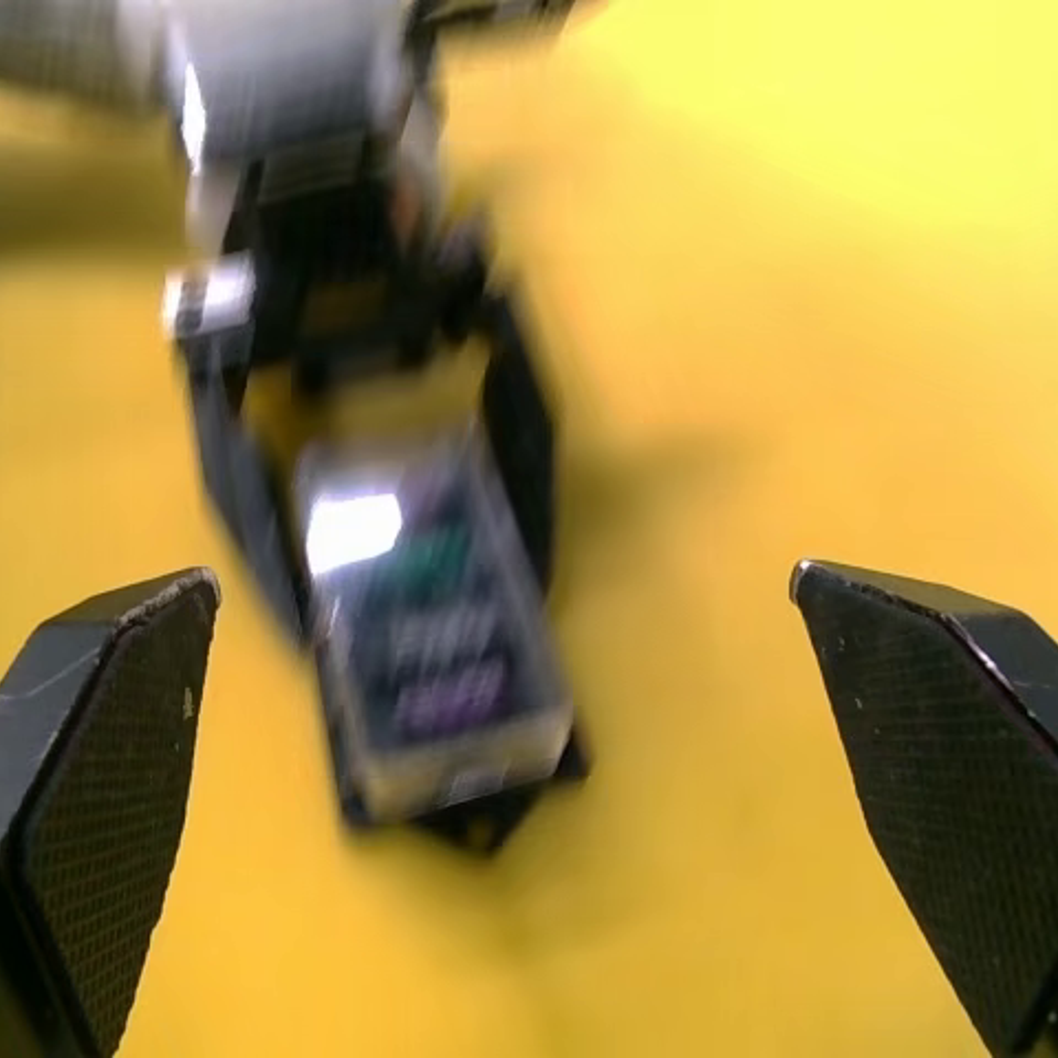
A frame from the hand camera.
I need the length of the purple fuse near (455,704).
Around 20 millimetres.

